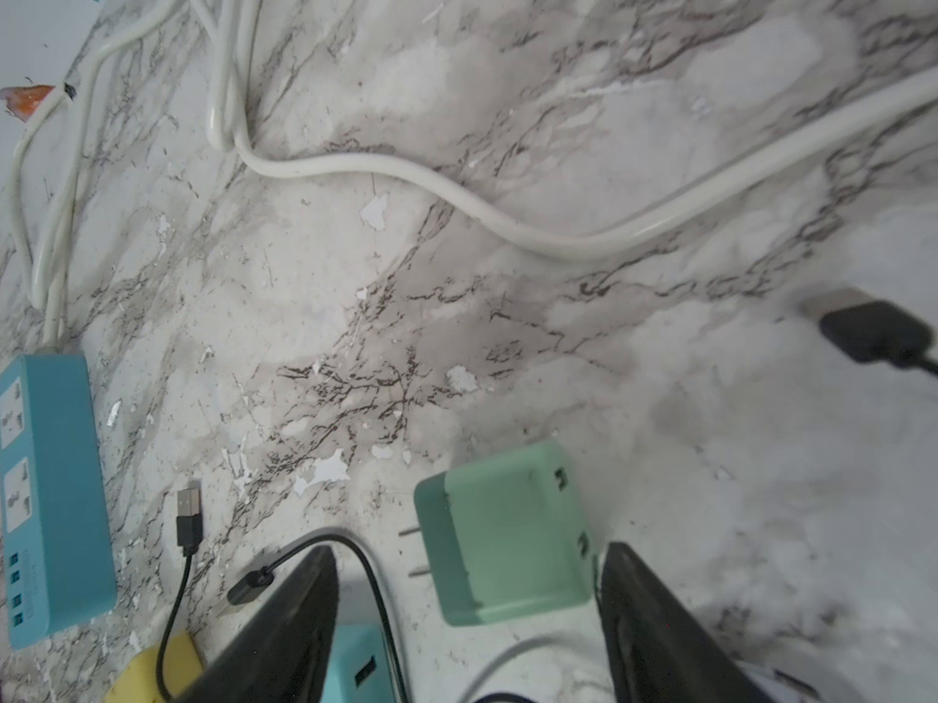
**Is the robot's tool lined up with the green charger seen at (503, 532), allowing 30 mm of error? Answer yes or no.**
yes

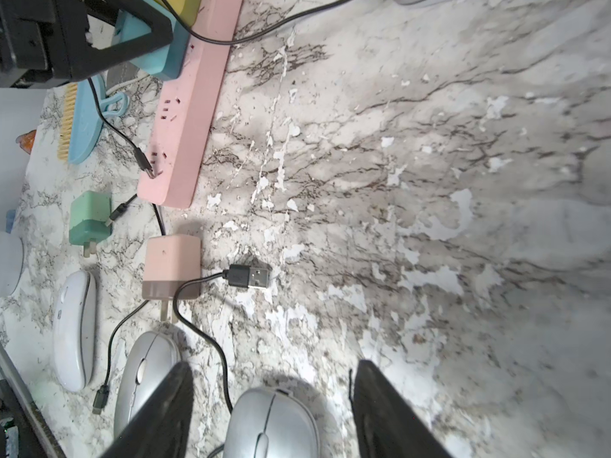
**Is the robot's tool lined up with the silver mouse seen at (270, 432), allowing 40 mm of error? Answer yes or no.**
no

